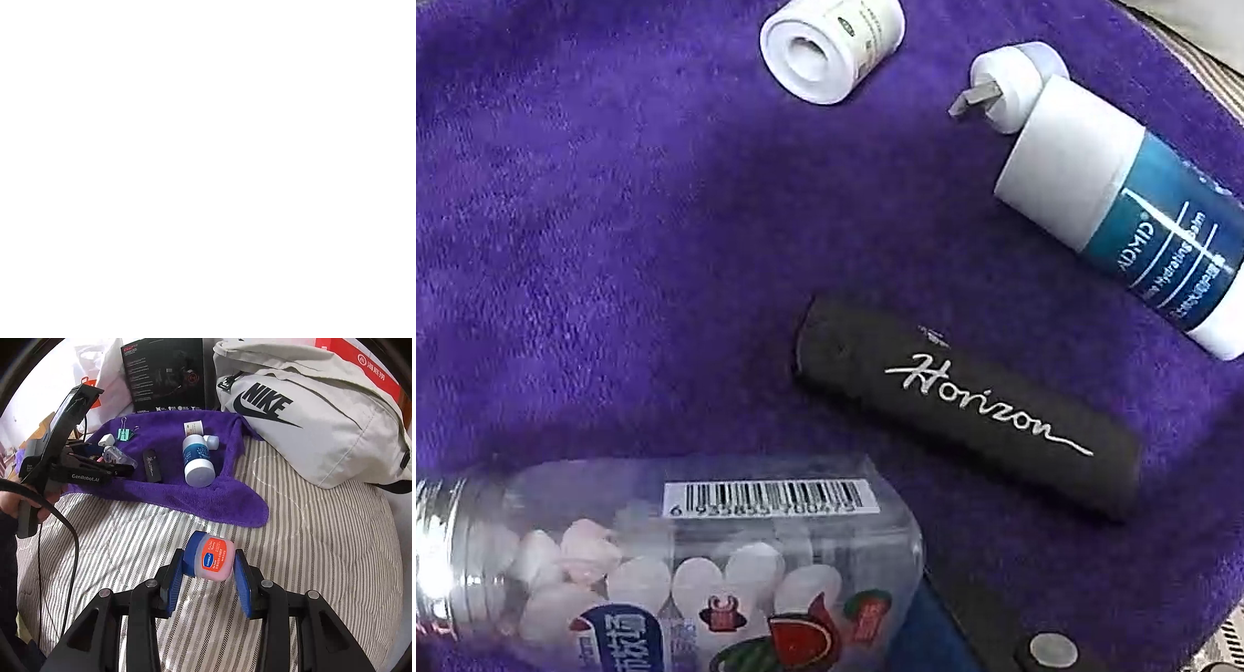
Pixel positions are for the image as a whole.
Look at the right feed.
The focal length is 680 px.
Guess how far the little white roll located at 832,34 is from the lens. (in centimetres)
15.9 centimetres
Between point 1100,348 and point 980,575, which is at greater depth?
Point 1100,348
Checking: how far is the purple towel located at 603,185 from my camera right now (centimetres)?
15.7 centimetres
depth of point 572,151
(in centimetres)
16.0 centimetres
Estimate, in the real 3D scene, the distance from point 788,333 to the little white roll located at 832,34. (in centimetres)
7.6 centimetres
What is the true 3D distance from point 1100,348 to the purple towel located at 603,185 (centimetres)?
12.8 centimetres
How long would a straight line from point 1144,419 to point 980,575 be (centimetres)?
5.7 centimetres
